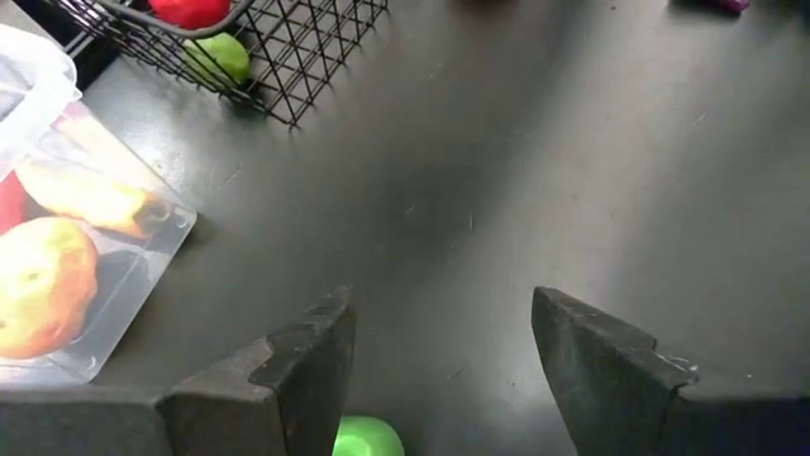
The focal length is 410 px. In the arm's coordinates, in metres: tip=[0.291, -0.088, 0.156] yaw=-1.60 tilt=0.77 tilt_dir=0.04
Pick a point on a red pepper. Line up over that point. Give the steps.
Red pepper: pixel (13, 191)
Spot straight below the gripper: (443, 367)
Offset right in the image ≈ -0.202 m
Offset up in the image ≈ 0.068 m
Image right, in the arm's axes = (cos(yaw), sin(yaw)) = (cos(-1.60), sin(-1.60)) = (-0.029, -1.000)
Image up, in the arm's axes = (-sin(yaw), cos(yaw)) = (1.000, -0.029)
Move = offset right × image right + offset up × image up = -0.202 × (-0.029, -1.000) + 0.068 × (1.000, -0.029) = (0.074, 0.200) m
New position = tip + move = (0.291, -0.088) + (0.074, 0.200) = (0.365, 0.112) m
Length of the move = √(0.074² + 0.200²) = 0.213 m
Lined up before moving (within 0.02 m)? 0.213 ≥ 0.02, so no
